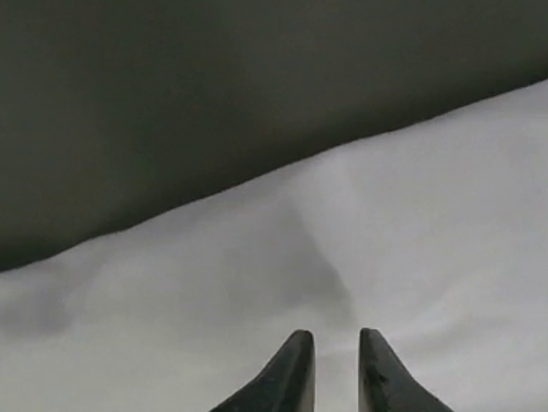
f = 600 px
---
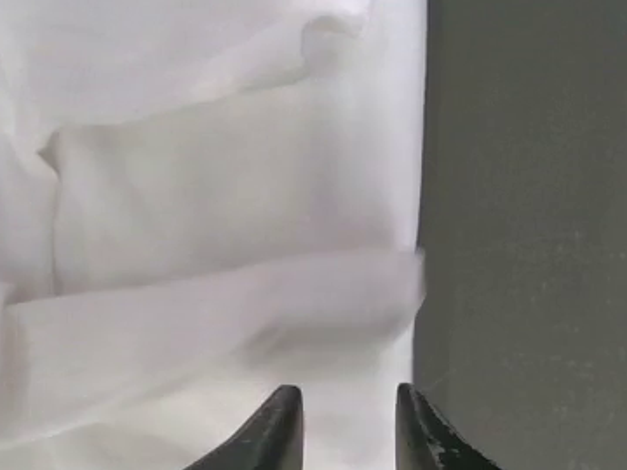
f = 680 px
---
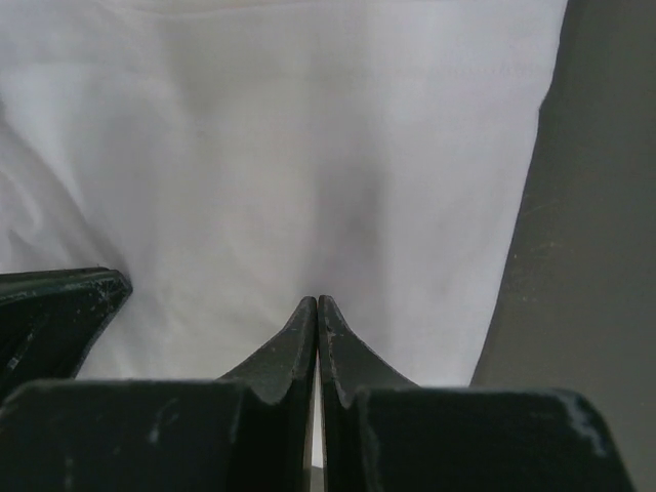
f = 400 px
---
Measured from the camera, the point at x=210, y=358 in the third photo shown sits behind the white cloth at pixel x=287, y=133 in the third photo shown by 30 millimeters.
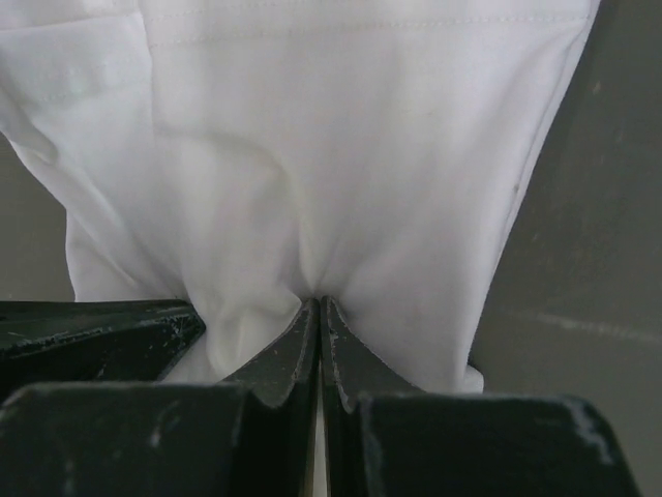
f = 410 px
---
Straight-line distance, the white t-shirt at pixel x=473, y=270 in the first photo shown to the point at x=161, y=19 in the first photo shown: 101 millimeters.
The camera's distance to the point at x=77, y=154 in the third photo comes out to 159 millimeters.
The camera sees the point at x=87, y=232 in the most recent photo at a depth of 169 millimeters.
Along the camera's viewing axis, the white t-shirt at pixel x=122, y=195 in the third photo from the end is 189 millimeters out.
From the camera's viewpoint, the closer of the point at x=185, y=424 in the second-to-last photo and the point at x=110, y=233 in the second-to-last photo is the point at x=185, y=424 in the second-to-last photo.
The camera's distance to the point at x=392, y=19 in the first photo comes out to 147 millimeters.
